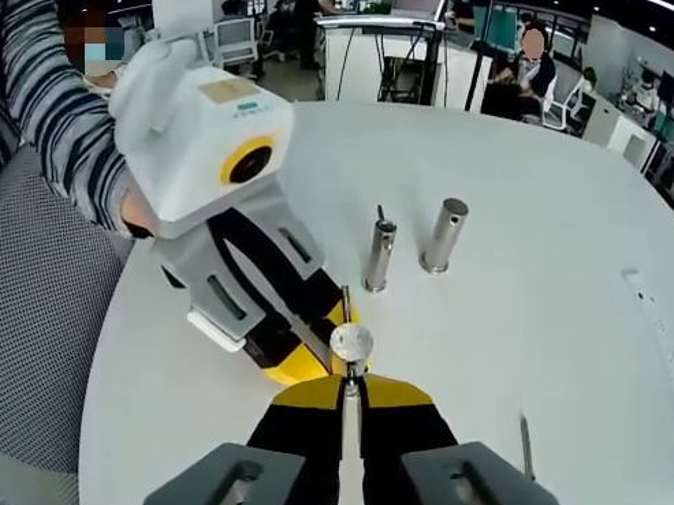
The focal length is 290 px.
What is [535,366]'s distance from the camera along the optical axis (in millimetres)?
177

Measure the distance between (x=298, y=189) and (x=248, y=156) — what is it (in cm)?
20.5

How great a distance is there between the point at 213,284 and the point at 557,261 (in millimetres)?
323

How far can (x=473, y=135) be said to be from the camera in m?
0.440

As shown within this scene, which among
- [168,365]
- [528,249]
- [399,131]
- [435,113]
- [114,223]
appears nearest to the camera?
[114,223]

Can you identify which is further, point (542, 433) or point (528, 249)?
point (528, 249)

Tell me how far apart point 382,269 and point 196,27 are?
3881mm

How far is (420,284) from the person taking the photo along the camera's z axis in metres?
0.231

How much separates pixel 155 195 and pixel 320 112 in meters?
0.429

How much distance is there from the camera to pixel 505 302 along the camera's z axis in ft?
0.715

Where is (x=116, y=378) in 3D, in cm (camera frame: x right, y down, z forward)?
(-16.9, 9.8, 15.9)

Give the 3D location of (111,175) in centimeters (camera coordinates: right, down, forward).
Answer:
(-12.9, -4.3, 12.4)

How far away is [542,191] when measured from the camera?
1.114ft

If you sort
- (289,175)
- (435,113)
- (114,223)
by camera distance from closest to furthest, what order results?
(114,223) → (289,175) → (435,113)

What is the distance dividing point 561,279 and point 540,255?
35mm

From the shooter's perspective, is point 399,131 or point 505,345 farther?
point 399,131

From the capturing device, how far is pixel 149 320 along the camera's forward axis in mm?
196

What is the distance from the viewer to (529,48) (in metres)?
1.358

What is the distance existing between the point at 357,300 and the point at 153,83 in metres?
0.192

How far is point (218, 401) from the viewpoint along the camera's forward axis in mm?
161

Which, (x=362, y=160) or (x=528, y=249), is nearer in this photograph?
(x=528, y=249)

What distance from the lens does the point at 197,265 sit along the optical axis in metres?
0.131

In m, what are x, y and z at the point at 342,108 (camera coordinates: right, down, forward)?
(0.010, -0.264, 0.485)
